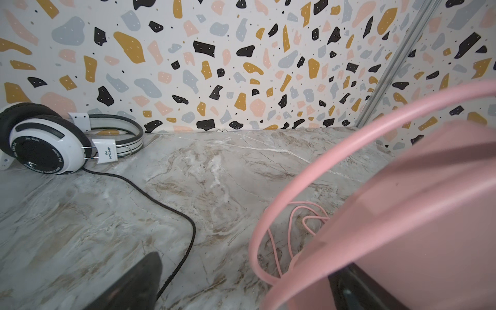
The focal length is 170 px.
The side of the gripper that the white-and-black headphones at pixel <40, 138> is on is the left.
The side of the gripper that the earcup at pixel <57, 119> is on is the left.
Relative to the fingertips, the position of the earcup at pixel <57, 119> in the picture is higher.
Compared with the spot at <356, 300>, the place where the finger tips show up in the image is higher.
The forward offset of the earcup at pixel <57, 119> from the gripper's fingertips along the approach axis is 23.9cm.
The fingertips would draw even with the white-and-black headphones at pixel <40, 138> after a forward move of 20.5cm.
